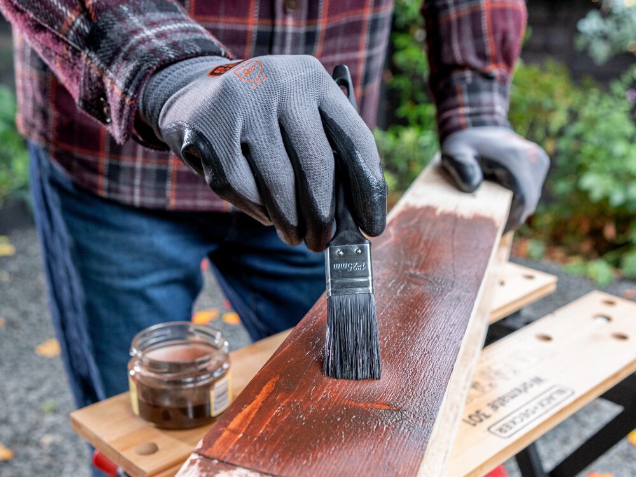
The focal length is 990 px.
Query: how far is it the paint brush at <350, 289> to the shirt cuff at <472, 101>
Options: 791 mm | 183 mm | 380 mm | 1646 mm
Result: 380 mm
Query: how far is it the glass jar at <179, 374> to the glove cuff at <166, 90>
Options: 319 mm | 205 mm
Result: 205 mm
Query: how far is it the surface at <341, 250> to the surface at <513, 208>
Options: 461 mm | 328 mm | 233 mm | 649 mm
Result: 328 mm
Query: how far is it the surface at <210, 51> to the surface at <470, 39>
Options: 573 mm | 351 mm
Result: 351 mm
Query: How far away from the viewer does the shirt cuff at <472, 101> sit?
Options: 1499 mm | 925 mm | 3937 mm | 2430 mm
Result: 925 mm
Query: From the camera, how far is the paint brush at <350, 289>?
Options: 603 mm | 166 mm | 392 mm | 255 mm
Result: 603 mm
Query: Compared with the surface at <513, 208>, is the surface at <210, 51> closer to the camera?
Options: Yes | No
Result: Yes
